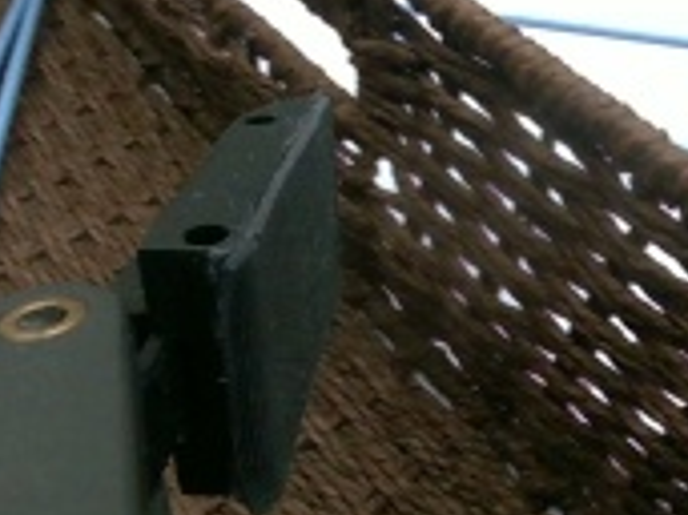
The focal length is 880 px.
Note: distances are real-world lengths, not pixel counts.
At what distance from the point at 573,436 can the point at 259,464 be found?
12.9cm

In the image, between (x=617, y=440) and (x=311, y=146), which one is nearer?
(x=311, y=146)

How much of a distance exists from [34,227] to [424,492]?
145 millimetres

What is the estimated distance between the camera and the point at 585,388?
0.188 m

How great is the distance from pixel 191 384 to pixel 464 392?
0.165 m

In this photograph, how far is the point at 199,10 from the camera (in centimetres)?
27.5

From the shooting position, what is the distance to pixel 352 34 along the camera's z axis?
209 millimetres

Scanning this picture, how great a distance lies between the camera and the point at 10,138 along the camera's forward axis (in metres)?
0.311

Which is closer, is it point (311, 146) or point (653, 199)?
point (311, 146)

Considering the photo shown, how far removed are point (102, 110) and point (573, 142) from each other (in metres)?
0.202

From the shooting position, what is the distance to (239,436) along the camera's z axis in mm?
86

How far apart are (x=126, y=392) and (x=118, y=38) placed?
0.297m

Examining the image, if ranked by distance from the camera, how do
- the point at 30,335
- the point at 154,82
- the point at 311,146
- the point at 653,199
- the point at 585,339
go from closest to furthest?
1. the point at 30,335
2. the point at 311,146
3. the point at 653,199
4. the point at 585,339
5. the point at 154,82

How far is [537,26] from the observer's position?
0.360 meters

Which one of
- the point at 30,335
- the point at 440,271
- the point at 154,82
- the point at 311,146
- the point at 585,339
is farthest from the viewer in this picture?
the point at 154,82

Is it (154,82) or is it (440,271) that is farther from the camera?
(154,82)

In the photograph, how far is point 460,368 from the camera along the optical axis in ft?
0.783

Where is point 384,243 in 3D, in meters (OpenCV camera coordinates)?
(0.011, -0.004, 0.233)

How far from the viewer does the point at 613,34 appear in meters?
0.356

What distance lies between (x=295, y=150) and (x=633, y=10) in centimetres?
31.5

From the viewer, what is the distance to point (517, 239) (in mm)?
187

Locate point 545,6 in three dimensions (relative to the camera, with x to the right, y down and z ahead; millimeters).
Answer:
(87, -109, 368)

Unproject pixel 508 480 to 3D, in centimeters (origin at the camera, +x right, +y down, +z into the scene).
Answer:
(4.4, 5.9, 22.7)
